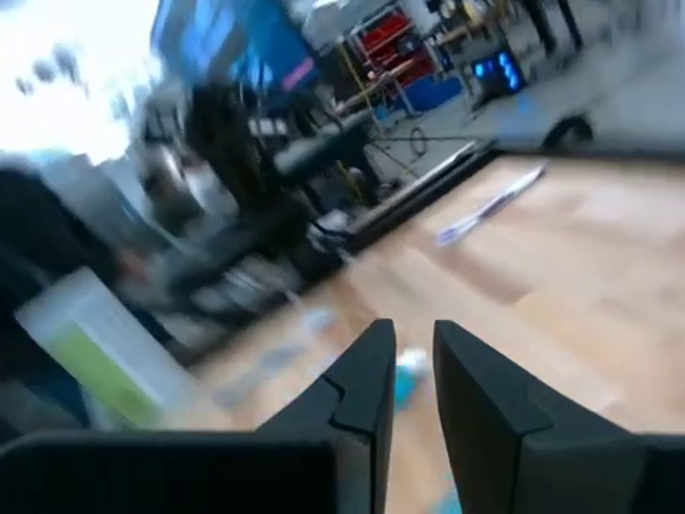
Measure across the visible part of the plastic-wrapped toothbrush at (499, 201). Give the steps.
Physical span ≈ 17.4 cm
Edge pixels: (439, 242), (545, 171)
Span in pixels = √((545 - 439)² + (242 - 171)²) = 128 px
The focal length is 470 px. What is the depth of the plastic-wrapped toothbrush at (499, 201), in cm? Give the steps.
Depth = focal length · physical span / span in pixels = 470 · 17.4 / 128 = 63.9 cm
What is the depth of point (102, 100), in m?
3.979
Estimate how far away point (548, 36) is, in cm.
467.8
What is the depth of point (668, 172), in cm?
45.9
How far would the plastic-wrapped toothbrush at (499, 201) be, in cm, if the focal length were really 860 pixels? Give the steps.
Depth = focal length · physical span / span in pixels = 860 · 17.4 / 128 = 116.9 cm
